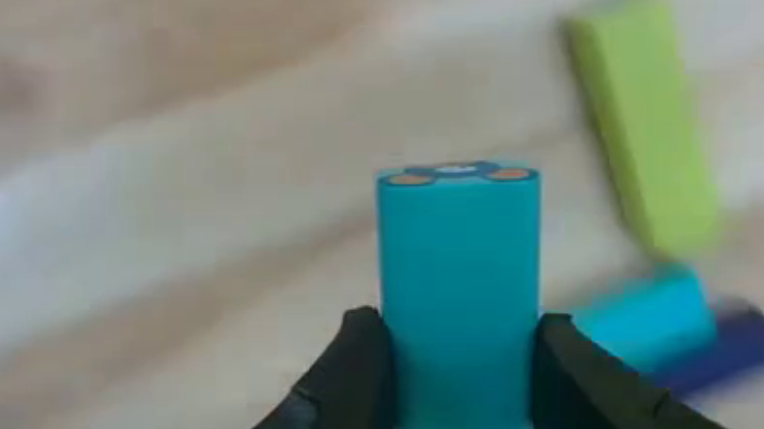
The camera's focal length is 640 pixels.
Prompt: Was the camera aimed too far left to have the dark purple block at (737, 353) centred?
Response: yes

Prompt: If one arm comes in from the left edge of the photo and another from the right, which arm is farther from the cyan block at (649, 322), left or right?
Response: left

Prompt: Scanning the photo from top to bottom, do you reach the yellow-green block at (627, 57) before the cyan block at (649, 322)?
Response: yes

